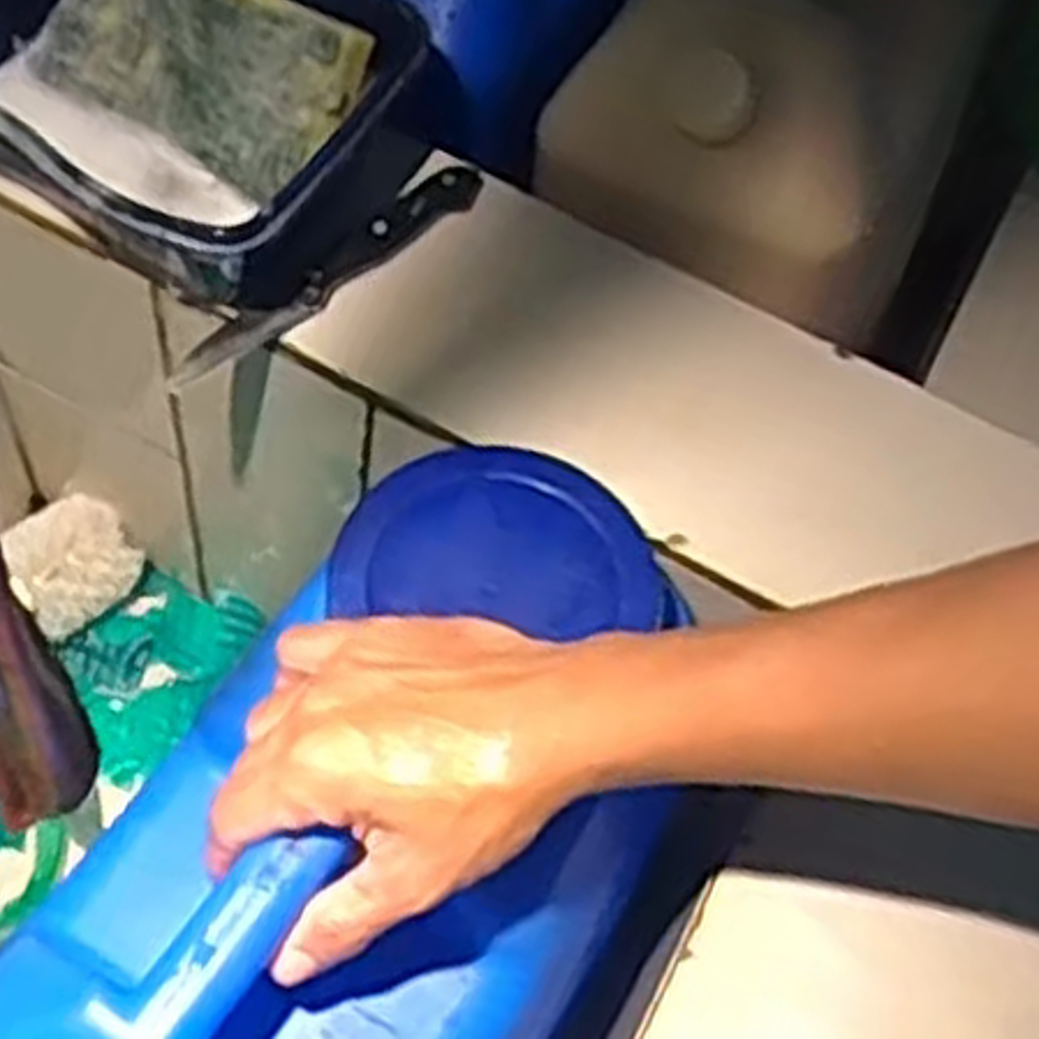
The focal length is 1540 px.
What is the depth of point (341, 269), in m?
0.696
